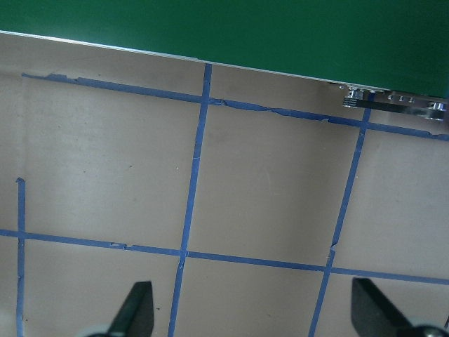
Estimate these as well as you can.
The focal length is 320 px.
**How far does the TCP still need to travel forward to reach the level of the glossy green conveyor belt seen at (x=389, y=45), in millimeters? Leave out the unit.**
243

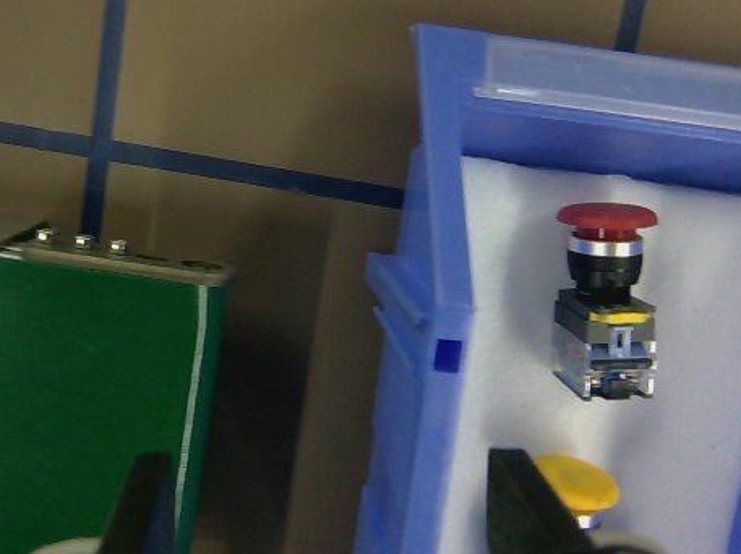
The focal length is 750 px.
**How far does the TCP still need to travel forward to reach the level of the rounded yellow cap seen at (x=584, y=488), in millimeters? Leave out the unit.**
161

